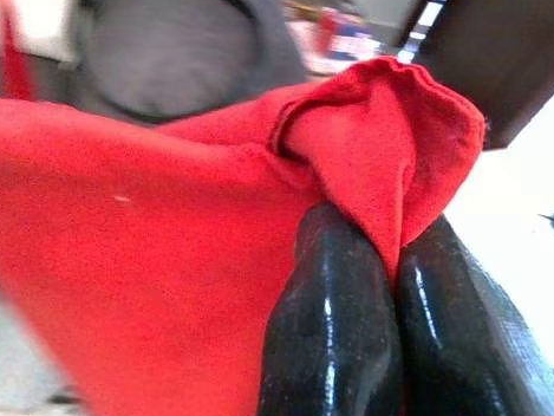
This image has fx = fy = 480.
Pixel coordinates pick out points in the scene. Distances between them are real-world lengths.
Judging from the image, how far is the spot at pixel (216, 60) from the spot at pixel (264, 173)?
approx 487 mm
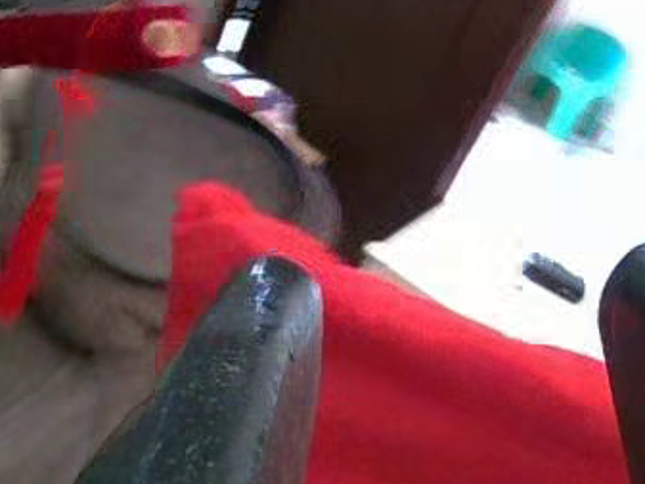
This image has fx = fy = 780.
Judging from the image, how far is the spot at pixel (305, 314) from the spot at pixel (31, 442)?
approx 612 mm
